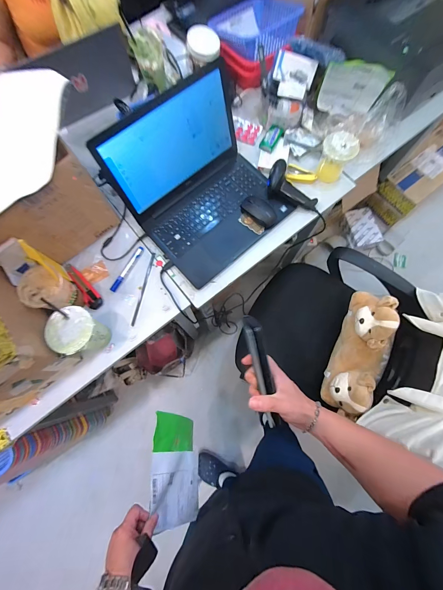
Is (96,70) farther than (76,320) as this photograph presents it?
Yes

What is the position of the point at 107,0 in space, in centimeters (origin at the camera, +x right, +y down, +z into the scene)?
(-37.0, -95.7, 87.5)

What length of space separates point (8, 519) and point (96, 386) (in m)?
0.840

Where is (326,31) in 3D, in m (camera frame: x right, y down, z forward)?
(0.302, -0.757, 0.773)

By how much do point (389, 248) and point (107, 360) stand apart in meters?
1.545

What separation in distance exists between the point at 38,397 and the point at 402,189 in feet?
5.508

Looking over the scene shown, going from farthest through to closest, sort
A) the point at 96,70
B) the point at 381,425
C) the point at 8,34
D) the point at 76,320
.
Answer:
1. the point at 8,34
2. the point at 96,70
3. the point at 381,425
4. the point at 76,320

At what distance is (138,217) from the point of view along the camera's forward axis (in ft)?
2.456

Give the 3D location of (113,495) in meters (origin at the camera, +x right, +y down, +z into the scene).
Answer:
(-0.539, 1.006, 1.347)

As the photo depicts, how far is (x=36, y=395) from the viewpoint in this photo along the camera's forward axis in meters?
0.639

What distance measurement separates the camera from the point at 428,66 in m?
0.698

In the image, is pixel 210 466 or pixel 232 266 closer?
pixel 232 266

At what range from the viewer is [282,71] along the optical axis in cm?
72.0

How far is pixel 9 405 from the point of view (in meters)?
0.601

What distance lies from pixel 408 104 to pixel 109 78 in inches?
34.11

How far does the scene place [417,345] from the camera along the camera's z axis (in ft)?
2.598

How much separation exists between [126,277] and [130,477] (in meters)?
1.166

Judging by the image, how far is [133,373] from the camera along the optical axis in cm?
119.5

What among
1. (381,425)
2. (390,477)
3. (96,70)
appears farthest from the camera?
(96,70)

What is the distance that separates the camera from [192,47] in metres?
0.764

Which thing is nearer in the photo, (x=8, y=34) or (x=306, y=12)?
(x=306, y=12)

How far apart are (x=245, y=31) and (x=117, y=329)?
990 millimetres

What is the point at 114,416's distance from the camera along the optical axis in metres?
1.324
